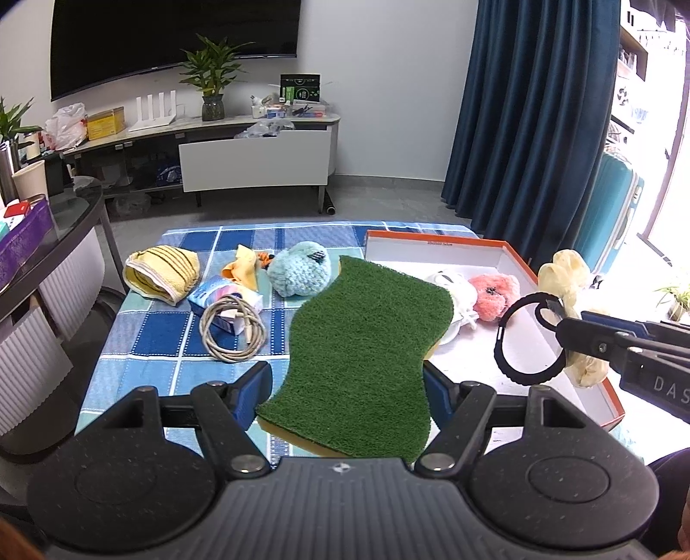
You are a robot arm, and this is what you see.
**Question:** Range to the orange-yellow cloth located at [244, 272]?
**Answer:** 37cm

**Question:** What's the straight distance from the point at [603, 252] over to the orange-yellow cloth located at [244, 272]?
**Answer:** 136cm

**Question:** What's the depth to the table located at [142, 340]?
**Answer:** 29cm

**Question:** How far does the camera sit from the green-topped yellow sponge located at [367, 358]?
**Answer:** 13cm

**Question:** the depth at the yellow striped cloth located at [162, 272]?
**Answer:** 32cm

**Question:** What is the depth value of the point at [327, 281]?
**Answer:** 37cm

